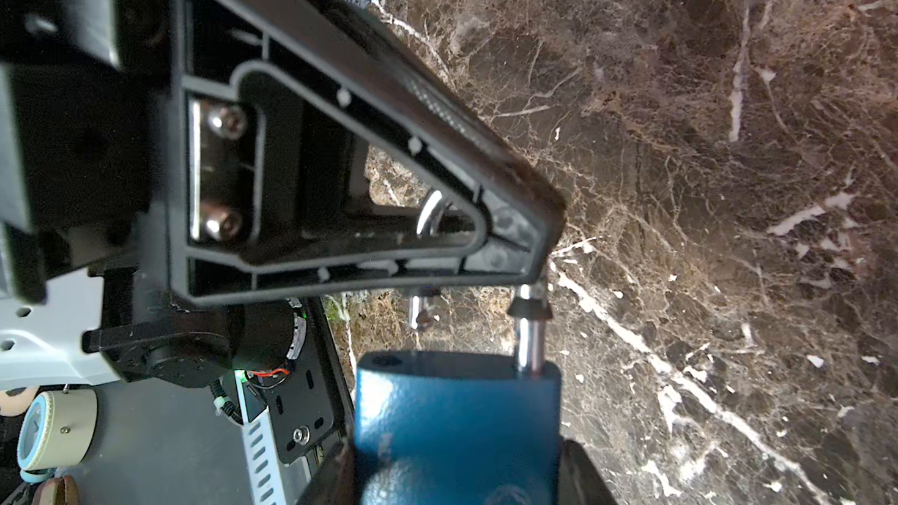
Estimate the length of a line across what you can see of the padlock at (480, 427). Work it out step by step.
Real size ≈ 4.2 cm
Edges: (355, 427), (559, 427)
Size in pixels = 559 − 355 = 204 px
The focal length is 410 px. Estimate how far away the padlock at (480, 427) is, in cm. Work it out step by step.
Depth = focal length × real size / size in pixels = 410 × 4.2 / 204 = 8.4 cm
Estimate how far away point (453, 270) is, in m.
0.090
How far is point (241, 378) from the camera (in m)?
0.401
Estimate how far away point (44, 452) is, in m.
0.486
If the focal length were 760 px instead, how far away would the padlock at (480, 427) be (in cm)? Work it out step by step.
Depth = focal length × real size / size in pixels = 760 × 4.2 / 204 = 15.6 cm
